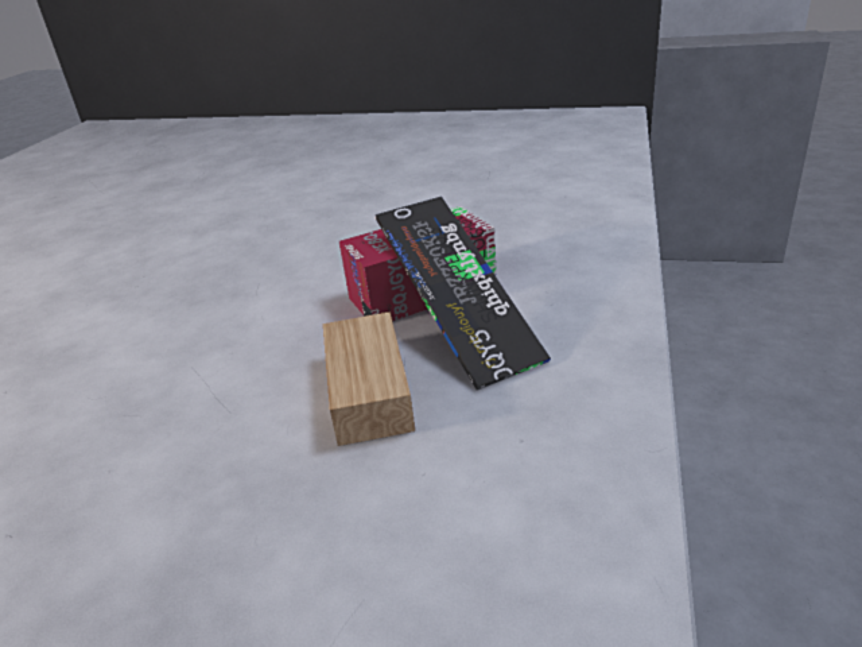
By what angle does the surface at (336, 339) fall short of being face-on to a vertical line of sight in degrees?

0

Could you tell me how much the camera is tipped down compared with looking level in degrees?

32

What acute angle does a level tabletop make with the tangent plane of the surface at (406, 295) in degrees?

90

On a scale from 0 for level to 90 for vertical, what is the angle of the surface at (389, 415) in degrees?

90

